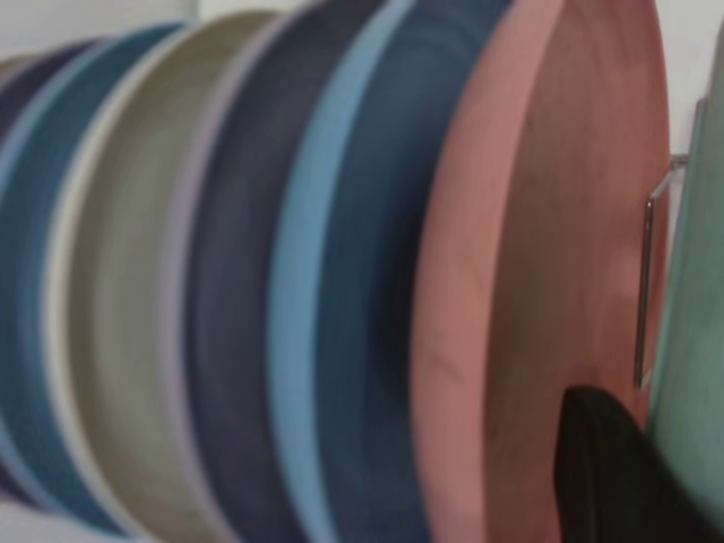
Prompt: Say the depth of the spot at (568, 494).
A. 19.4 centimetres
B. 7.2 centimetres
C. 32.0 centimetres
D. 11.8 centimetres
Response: D

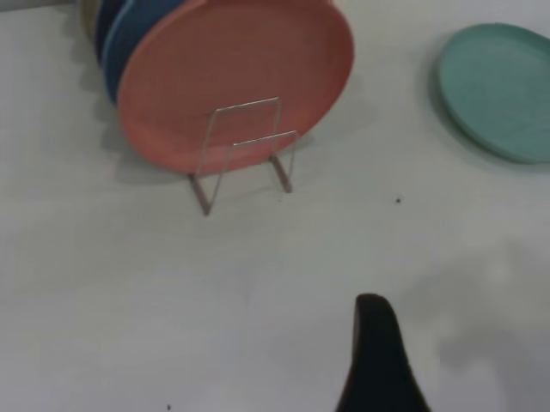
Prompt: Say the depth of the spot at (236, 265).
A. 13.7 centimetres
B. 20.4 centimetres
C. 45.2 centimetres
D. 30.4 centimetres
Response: C

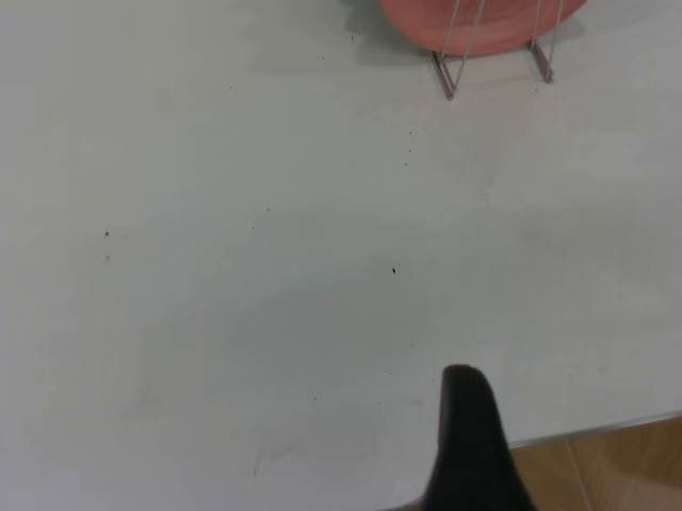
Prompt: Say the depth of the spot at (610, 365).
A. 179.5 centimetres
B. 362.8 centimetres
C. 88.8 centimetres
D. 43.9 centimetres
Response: D

